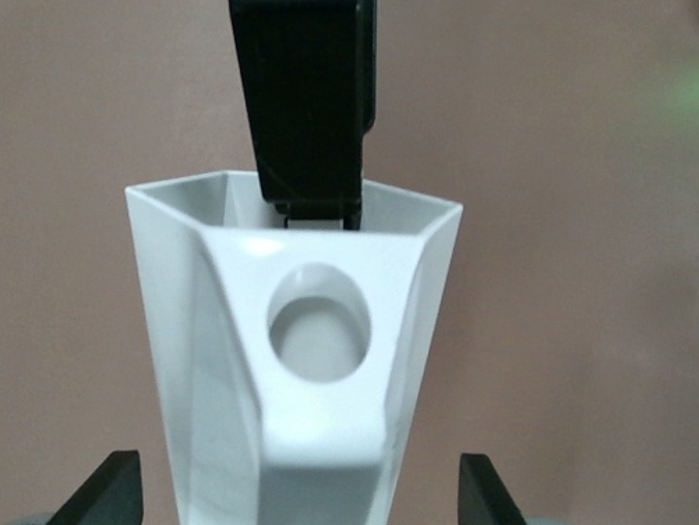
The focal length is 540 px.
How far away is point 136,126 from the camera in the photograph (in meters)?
0.51

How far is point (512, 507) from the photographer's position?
12.1 centimetres

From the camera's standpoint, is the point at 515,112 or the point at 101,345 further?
the point at 515,112

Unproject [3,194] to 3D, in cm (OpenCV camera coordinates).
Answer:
(-31.6, -6.2, 48.3)

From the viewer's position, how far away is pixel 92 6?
0.52m

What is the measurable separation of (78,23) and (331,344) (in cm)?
51.7

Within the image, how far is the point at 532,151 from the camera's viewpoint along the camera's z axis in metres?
0.58

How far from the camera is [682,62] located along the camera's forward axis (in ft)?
2.04

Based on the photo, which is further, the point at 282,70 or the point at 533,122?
the point at 533,122

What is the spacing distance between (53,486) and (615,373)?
55.2 centimetres

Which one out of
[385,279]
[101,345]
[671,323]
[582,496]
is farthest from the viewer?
[671,323]

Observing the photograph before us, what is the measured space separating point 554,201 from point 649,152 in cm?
12.8

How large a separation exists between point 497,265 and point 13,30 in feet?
1.70

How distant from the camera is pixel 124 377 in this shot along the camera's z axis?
1.576 ft

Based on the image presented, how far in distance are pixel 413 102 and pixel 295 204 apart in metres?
0.40

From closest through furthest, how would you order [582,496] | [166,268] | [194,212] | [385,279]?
[385,279], [166,268], [194,212], [582,496]

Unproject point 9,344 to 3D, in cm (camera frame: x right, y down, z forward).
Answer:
(-30.4, 7.3, 46.8)

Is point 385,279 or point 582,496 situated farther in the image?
point 582,496

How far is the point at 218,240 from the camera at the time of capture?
145 millimetres

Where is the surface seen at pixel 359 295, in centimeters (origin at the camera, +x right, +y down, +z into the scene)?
(0.2, 0.9, 14.0)

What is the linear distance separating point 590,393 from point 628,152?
261 millimetres

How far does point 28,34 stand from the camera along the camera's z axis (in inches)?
19.89

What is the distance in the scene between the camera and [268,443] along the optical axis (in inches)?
4.56
